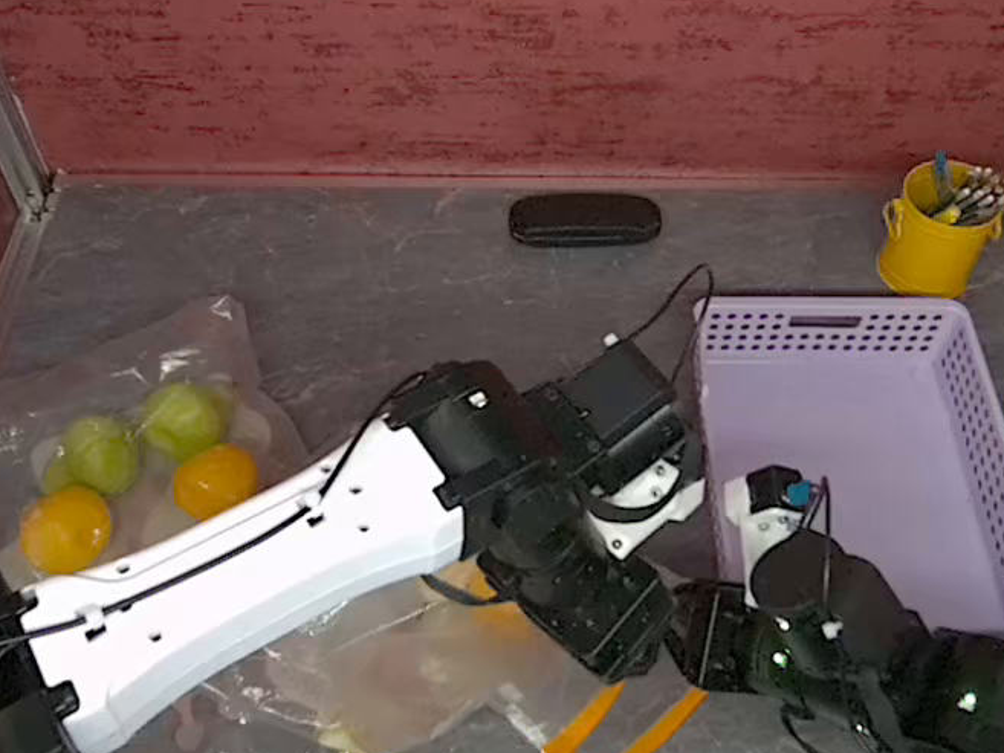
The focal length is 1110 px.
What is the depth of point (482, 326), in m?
1.131
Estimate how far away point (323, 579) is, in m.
0.472
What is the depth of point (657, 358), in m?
1.089
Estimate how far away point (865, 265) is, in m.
1.165
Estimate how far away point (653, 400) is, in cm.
57.3
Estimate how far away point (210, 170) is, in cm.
126.7
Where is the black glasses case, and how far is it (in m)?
(540, 216), 1.185 m
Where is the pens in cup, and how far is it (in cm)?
(965, 194), 99.4 cm
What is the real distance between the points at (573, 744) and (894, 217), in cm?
67.3
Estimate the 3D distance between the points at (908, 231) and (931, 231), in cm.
2.1
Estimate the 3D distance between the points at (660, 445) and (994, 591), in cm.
50.1
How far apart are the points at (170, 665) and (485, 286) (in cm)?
71.9
